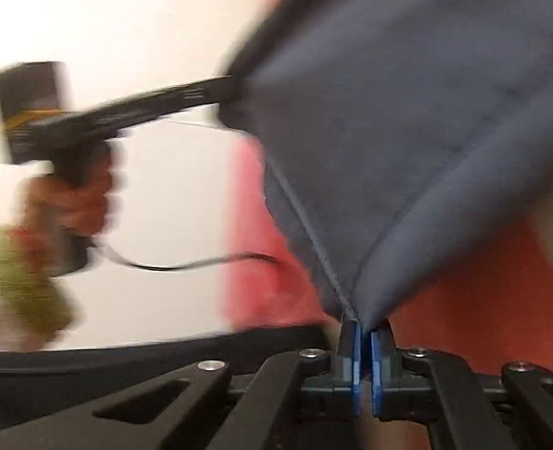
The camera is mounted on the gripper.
Of the pair the spot at x=234, y=23 and the spot at x=289, y=401, the one farther out is the spot at x=234, y=23.
The spot at x=165, y=9 sits 46 inches from the camera.
The actual distance between the spot at x=234, y=23 and the spot at x=82, y=251 is close to 42 inches.
In this photo, of the spot at x=162, y=160 and the spot at x=82, y=251, the more distant one is the spot at x=162, y=160.
A straight line from the spot at x=178, y=32 to the spot at x=526, y=323 would be 48 inches long.
The estimated distance from the spot at x=165, y=9 to the spot at x=162, y=160 is 17 inches.
